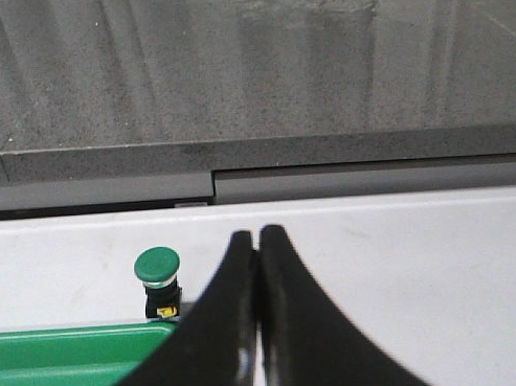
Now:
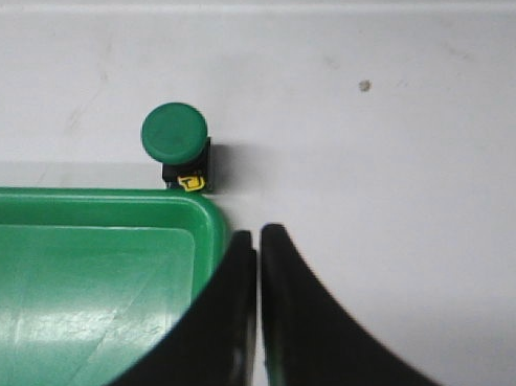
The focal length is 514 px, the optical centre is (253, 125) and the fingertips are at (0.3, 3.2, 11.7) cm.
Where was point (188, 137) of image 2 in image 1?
[166, 264]
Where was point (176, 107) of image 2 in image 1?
[159, 249]
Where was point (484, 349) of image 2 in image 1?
out of view
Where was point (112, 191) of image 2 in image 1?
[107, 327]
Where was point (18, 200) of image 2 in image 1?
[34, 339]
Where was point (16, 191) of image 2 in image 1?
[33, 333]
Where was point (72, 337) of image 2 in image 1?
out of view
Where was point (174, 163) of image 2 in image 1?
[155, 285]
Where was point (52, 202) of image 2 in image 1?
[61, 339]
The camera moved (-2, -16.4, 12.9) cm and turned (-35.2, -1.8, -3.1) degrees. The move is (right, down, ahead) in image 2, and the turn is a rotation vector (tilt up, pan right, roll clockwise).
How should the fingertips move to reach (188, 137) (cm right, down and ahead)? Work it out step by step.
Match in image 1: (166, 264)
Lens distortion: small
With the camera's turn undone = (166, 264) rotated by (35.2, 1.8, 3.1) degrees = (182, -67)
Parallax in y = -67 - 137 = -204 px
Pixels from centre = -67 - 125 = -192 px
Depth = (focal length * move down - pixels from centre * move ahead) / parallax = (514 * (-16.4) - (-192) * 12.9) / (-204) = (-8429.6 - (-2476.8)) / (-204) = -5952.8 / (-204) = 29.2 cm
Right of the camera = (x - centre x) * depth / focal length = (188 - 253) * 29.2 / 514 = -3.7 cm
Down from the camera = (y - centre y) * depth / focal length = (137 - 125) * 29.2 / 514 = 0.7 cm
From the fingertips = (right, down, depth) - fingertips = (-3.7, 0.7, 29.2) - (0.3, 3.2, 11.7) = (-4.0, -2.5, 17.5) cm
Would closing now pinch that exact spot? no
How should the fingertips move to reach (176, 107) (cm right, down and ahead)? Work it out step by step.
Match in image 1: (159, 249)
Lens distortion: small
With the camera's turn undone = (159, 249) rotated by (35.2, 1.8, 3.1) degrees = (174, -84)
Parallax in y = -84 - 107 = -191 px
Pixels from centre = -84 - 125 = -209 px
Depth = (focal length * move down - pixels from centre * move ahead) / parallax = (514 * (-16.4) - (-209) * 12.9) / (-191) = (-8429.6 - (-2696.1)) / (-191) = -5733.5 / (-191) = 30.0 cm
Right of the camera = (x - centre x) * depth / focal length = (176 - 253) * 30.0 / 514 = -4.5 cm
Down from the camera = (y - centre y) * depth / focal length = (107 - 125) * 30.0 / 514 = -1.1 cm
From the fingertips = (right, down, depth) - fingertips = (-4.5, -1.1, 30.0) - (0.3, 3.2, 11.7) = (-4.8, -4.3, 18.3) cm
Would closing now pinch that exact spot? no
